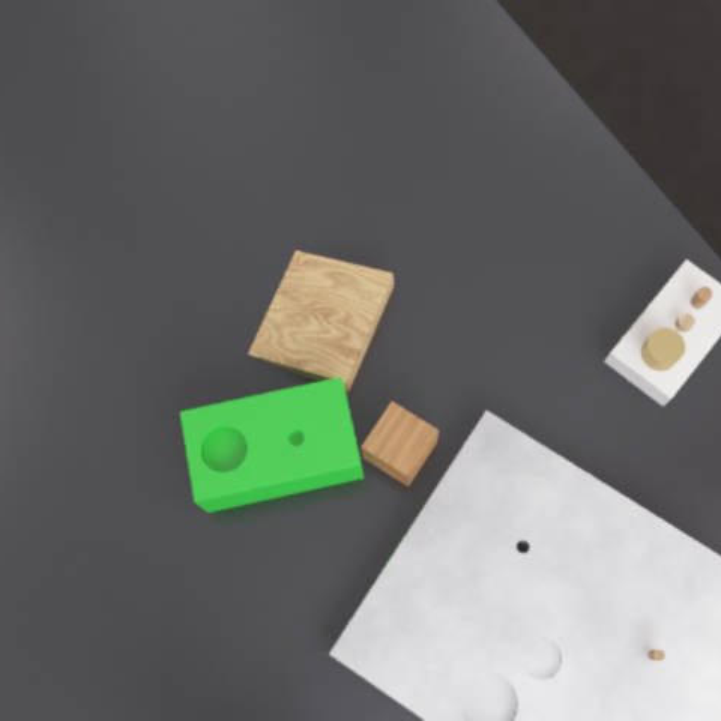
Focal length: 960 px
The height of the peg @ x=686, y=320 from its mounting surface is 8 millimetres.
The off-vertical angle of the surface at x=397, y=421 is 90 degrees.
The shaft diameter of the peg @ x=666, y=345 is 24 millimetres.
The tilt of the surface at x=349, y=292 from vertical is 72 degrees.
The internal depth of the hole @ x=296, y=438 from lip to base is 5 millimetres.
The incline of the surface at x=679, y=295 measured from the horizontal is 0 degrees.
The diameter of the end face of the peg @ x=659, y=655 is 6 millimetres.
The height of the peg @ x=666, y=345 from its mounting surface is 17 millimetres.
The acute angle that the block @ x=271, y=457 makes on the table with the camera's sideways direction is 12 degrees.
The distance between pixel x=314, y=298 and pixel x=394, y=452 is 125 millimetres.
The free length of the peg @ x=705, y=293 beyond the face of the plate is 16 millimetres.
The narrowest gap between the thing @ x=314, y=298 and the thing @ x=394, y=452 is 33 millimetres.
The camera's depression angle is 73 degrees.
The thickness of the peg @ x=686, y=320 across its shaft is 11 millimetres.
